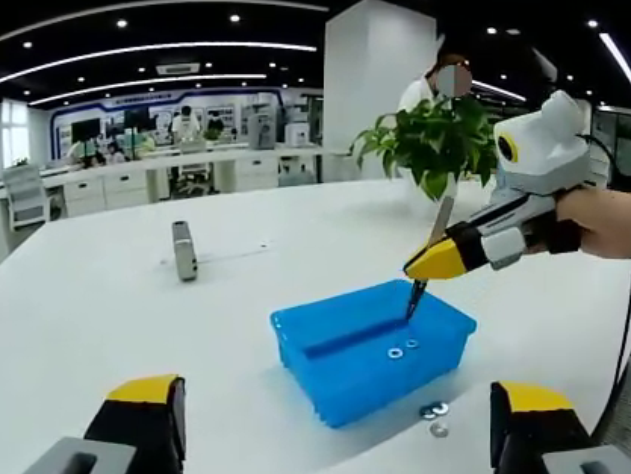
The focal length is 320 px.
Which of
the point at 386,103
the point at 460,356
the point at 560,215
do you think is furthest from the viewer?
the point at 386,103

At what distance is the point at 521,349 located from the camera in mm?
292

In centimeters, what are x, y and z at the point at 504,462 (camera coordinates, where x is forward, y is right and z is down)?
(6.0, 5.0, 6.3)

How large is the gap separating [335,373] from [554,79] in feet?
7.174

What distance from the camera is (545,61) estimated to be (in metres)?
1.346

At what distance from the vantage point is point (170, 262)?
1.783 ft

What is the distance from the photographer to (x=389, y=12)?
8.796 ft

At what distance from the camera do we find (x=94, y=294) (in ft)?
1.377

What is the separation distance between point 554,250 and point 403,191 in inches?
36.18

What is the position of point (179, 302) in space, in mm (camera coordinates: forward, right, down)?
(416, -193, 92)

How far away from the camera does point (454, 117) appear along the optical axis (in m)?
0.694

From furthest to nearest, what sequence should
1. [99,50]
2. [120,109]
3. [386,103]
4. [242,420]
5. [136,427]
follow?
[120,109] → [99,50] → [386,103] → [242,420] → [136,427]

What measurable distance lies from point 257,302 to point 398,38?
3344 mm

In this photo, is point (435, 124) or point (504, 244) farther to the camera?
point (435, 124)

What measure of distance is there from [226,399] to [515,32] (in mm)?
4670

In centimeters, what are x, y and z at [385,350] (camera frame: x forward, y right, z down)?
(31.6, 7.2, 12.0)

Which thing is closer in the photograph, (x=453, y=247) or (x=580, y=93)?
(x=453, y=247)

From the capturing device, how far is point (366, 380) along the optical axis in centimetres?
21.6

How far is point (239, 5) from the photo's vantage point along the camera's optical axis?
3.296 m

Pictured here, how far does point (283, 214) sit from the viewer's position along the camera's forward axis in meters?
0.838

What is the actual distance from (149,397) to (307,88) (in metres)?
5.671

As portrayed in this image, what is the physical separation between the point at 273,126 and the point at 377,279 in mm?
3099

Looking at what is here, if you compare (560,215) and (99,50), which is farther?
(99,50)
